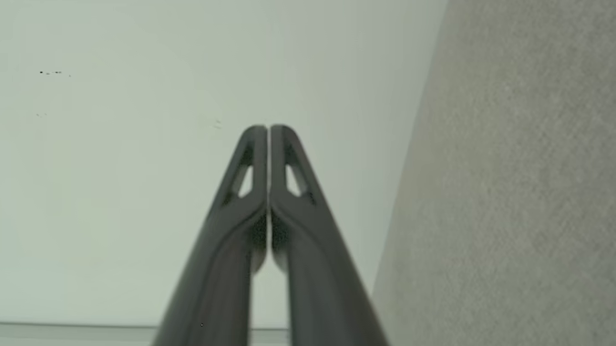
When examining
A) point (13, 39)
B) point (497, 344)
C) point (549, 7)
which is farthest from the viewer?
point (13, 39)

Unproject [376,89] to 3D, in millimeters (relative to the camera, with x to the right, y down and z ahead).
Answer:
(100, -125, 658)

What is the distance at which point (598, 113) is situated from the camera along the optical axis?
0.639 feet

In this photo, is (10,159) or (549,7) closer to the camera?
(549,7)

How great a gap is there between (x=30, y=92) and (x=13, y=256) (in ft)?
1.150

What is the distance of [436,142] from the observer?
0.383 m

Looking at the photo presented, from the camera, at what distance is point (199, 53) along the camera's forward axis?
58.8 centimetres

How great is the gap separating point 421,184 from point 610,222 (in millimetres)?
230

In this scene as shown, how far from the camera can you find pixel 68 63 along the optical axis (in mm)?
571

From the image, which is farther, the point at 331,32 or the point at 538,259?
the point at 331,32

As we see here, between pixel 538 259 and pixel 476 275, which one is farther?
pixel 476 275

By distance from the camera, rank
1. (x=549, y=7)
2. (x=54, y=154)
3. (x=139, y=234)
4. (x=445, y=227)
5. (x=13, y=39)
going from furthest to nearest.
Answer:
(x=139, y=234) > (x=54, y=154) > (x=13, y=39) > (x=445, y=227) > (x=549, y=7)

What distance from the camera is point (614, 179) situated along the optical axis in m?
0.190

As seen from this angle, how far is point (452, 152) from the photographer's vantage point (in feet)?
1.148

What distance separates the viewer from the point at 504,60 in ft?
0.876

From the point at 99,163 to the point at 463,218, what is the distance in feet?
1.790

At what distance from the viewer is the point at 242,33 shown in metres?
0.585

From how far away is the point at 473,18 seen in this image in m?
0.306

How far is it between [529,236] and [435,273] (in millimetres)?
150

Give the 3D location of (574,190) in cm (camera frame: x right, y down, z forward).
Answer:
(11.9, 0.7, 21.2)

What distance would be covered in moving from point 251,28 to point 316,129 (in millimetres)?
192

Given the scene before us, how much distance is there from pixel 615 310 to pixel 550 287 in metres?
0.040

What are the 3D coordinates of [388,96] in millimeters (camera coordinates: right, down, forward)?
(119, -115, 668)
